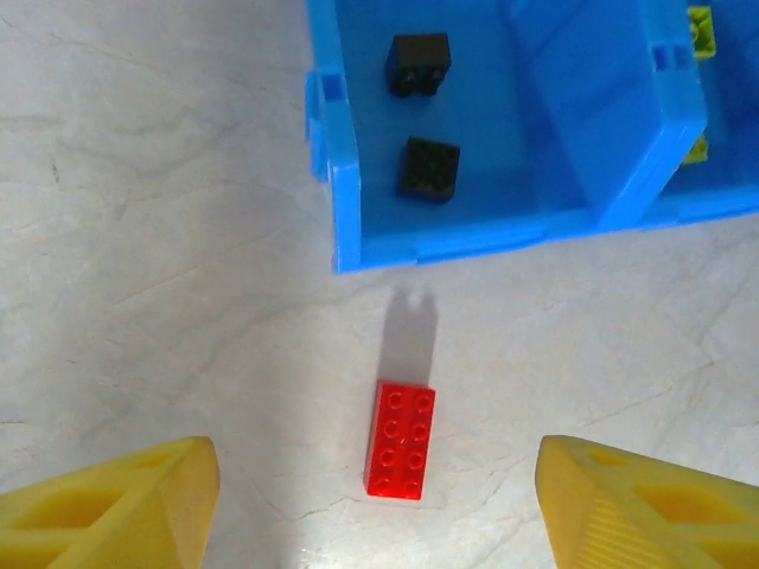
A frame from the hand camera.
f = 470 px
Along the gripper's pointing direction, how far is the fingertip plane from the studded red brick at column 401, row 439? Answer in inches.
5.1 inches
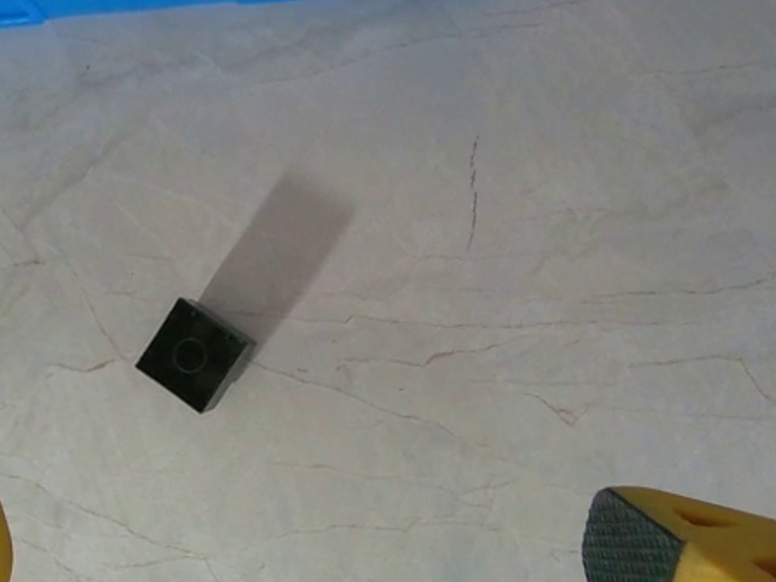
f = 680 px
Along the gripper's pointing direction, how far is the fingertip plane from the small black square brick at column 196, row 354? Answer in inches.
5.8 inches
